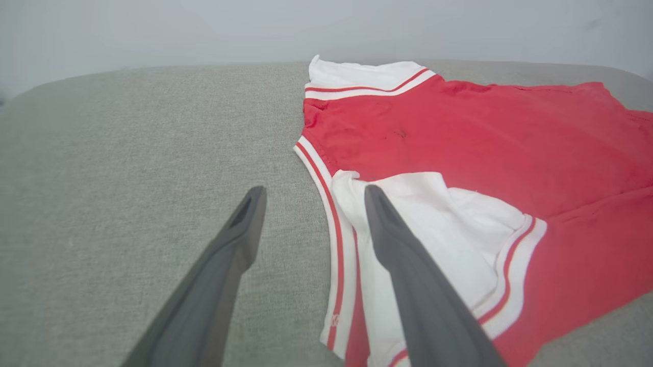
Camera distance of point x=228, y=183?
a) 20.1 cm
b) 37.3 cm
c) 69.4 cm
a
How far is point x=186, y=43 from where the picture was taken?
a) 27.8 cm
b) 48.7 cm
b
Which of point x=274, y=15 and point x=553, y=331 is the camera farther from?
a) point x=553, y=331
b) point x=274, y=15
b
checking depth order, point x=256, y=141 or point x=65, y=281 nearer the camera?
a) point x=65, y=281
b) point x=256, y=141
a
